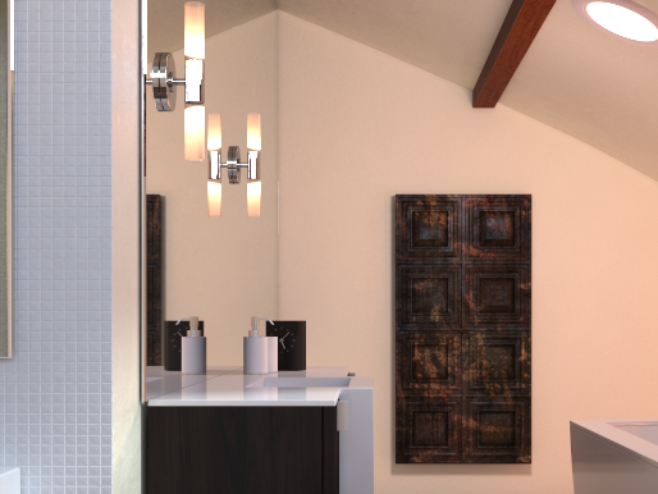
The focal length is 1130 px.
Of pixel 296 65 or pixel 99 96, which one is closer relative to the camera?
pixel 99 96

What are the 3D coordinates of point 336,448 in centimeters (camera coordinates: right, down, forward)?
(1, 42, 232)

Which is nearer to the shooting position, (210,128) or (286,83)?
(210,128)

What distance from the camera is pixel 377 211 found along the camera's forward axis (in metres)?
5.45

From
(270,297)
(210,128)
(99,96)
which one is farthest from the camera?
(270,297)

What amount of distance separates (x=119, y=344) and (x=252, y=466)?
376 millimetres

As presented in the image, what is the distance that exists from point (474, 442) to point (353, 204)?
50.0 inches

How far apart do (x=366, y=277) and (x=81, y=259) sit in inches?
138

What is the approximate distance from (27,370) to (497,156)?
12.4 feet

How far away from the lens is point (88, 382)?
1964mm

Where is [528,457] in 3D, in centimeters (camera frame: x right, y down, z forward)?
(94, 100, 529)

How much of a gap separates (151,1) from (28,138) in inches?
18.5

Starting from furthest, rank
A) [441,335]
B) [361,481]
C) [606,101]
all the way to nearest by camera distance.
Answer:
1. [441,335]
2. [606,101]
3. [361,481]

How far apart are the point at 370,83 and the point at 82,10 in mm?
3569

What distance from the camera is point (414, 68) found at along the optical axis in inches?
217

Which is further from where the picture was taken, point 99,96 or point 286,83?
point 286,83

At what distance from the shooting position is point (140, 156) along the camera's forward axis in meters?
2.24

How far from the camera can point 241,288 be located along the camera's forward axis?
3.85m

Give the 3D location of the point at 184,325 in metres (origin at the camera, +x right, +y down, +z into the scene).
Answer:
(-0.34, 0.19, 2.66)

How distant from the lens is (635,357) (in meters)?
5.35

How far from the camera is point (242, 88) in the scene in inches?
156

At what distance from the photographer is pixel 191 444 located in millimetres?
2196

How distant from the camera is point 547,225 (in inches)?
213
